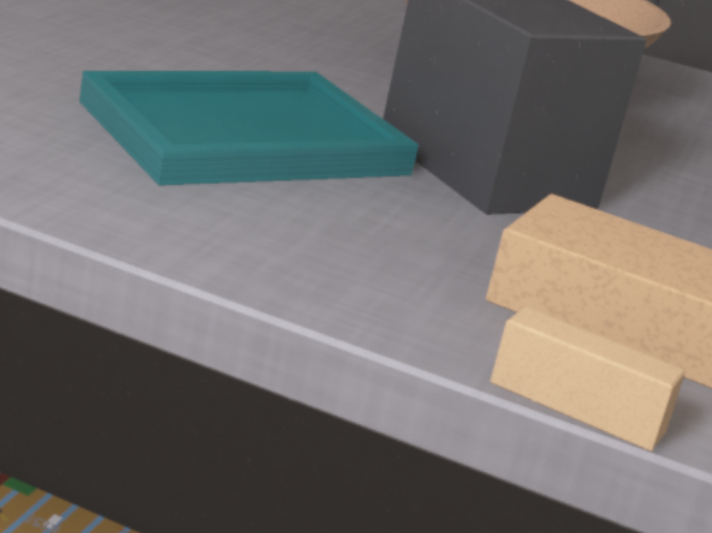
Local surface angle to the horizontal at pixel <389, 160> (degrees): 90
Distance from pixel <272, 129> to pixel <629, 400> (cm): 25.4
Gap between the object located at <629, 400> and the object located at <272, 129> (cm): 16.4
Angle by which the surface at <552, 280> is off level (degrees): 90
